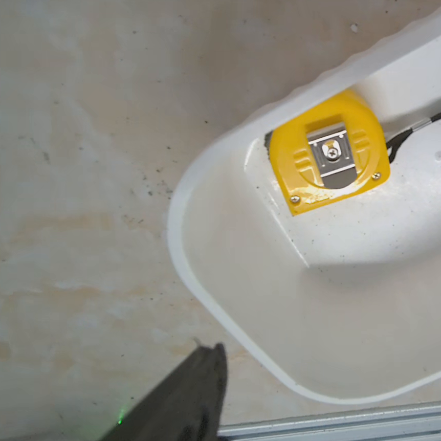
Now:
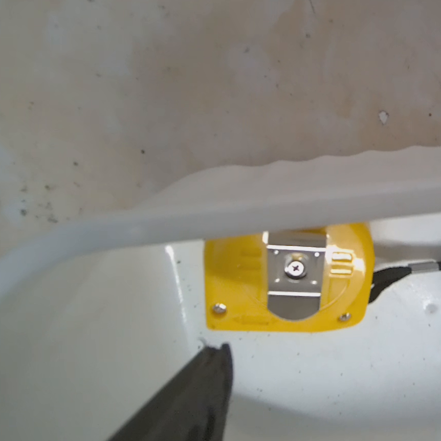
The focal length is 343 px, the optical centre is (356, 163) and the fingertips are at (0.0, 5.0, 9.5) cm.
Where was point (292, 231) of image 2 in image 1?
[320, 125]
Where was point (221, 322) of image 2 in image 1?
[299, 207]
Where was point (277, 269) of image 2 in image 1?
[320, 157]
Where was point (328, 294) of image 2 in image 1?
[359, 163]
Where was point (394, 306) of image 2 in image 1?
[411, 163]
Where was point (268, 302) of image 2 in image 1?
[323, 182]
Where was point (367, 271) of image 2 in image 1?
[380, 138]
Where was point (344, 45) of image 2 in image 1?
out of view
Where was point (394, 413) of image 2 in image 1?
[440, 239]
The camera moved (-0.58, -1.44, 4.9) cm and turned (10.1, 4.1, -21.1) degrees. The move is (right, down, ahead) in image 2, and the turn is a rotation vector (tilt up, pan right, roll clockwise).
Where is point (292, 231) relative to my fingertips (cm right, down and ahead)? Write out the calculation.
Same point in image 1: (320, 125)
Lens distortion: small, but non-square pixels can throw off triangulation
Depth ≈ 10.4 cm
Right of the camera ≈ -1.9 cm
Down from the camera ≈ 1.9 cm
Offset = (right, down, depth) - fingertips = (-1.9, 1.9, 10.4) - (0.0, 5.0, 9.5) = (-1.9, -3.1, 0.9) cm
Between the fingers? no
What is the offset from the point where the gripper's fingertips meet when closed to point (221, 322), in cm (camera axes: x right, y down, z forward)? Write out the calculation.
Same point in image 1: (299, 207)
Lens distortion: small
Without the rotation = (299, 207) rotated by (-10.1, -4.1, 21.1) degrees = (247, 241)
Disparity in y = 241 - 322 = -81 px
Pixels from centre = 241 - 163 = 78 px
Depth = (focal length × move down - pixels from centre × move ahead) / disparity = (343 × (-1.44) - 78 × 4.9) / (-81) = (-493.92 - 382.2) / (-81) = -876.12 / (-81) = 10.8 cm
Right of the camera ≈ -4.2 cm
Down from the camera ≈ 4.7 cm
Offset = (right, down, depth) - fingertips = (-4.2, 4.7, 10.8) - (0.0, 5.0, 9.5) = (-4.2, -0.3, 1.3) cm
Between the fingers? maybe
